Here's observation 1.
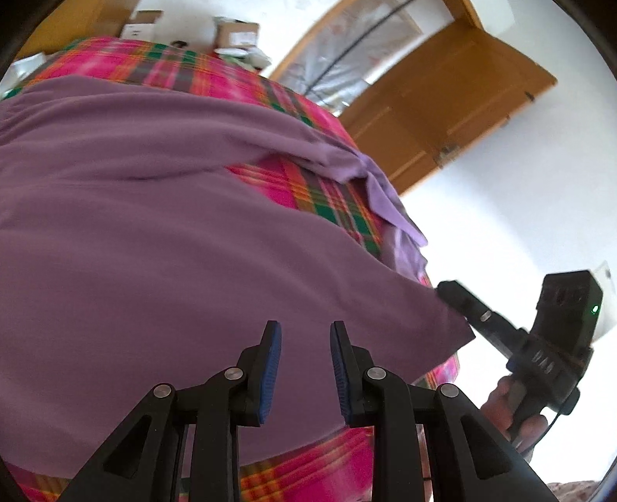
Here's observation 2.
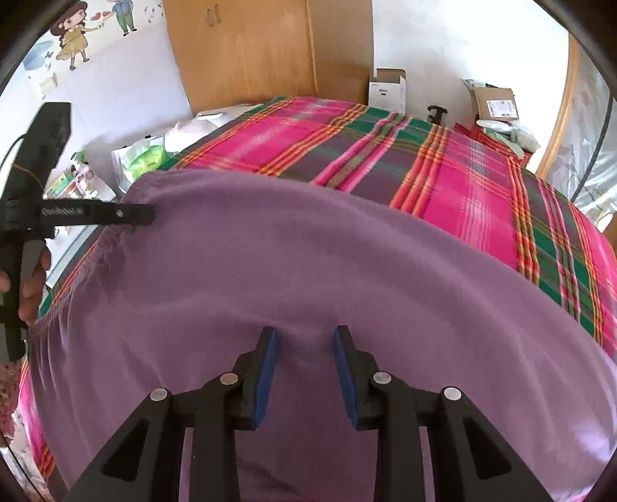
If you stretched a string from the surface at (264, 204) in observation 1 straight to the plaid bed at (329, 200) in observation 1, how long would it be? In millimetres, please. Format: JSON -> {"estimate_mm": 135}
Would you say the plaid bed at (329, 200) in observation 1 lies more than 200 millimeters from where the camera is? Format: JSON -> {"estimate": true}
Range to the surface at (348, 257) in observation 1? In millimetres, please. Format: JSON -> {"estimate_mm": 247}
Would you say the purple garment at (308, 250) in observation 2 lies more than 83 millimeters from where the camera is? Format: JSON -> {"estimate": true}
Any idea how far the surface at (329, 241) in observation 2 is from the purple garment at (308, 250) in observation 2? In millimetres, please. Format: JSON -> {"estimate_mm": 15}
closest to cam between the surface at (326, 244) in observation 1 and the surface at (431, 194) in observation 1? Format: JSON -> {"estimate": "surface at (326, 244) in observation 1"}
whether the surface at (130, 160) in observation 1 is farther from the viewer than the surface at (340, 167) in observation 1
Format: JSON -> {"estimate": false}
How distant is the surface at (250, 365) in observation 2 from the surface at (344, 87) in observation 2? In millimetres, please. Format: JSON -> {"estimate_mm": 1034}
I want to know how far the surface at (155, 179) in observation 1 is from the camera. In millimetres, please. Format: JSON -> {"estimate_mm": 164}
